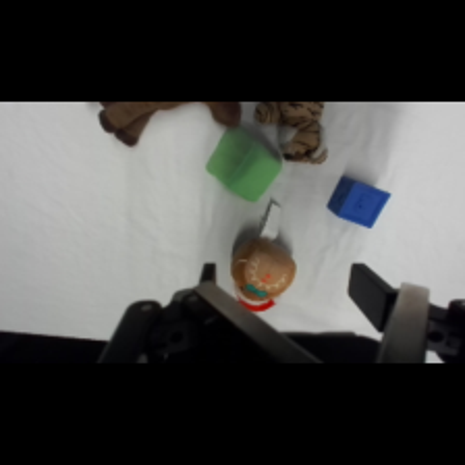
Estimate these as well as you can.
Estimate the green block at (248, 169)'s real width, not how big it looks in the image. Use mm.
Roughly 97 millimeters.
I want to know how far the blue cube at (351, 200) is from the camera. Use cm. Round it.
Roughly 35 centimeters.
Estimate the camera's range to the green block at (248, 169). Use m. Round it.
0.35 meters, roughly.
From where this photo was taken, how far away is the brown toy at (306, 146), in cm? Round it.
That's 34 centimeters.
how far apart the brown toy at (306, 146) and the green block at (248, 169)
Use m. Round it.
Around 0.08 meters.
